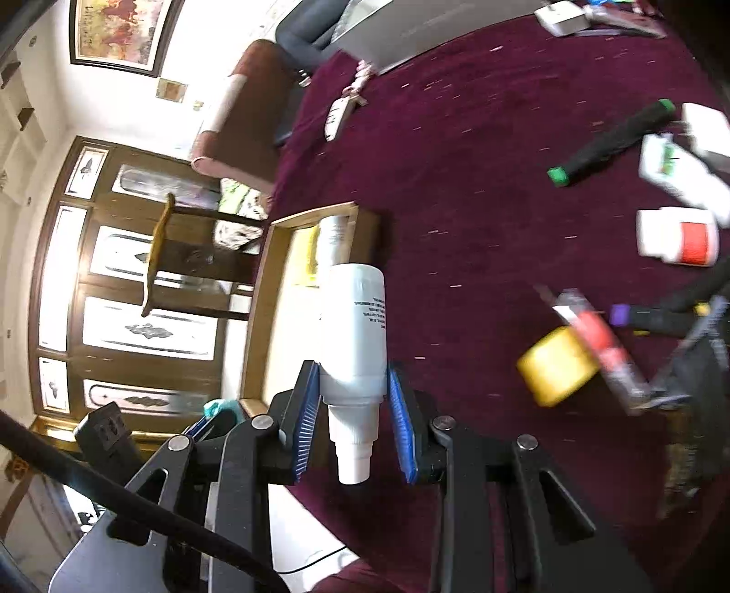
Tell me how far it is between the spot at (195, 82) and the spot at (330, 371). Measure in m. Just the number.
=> 2.57
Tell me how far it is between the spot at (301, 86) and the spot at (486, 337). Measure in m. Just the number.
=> 1.61
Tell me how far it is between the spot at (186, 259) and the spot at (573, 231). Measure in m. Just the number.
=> 1.04
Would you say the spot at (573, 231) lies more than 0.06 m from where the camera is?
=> Yes
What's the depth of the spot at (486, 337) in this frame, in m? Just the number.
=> 0.18
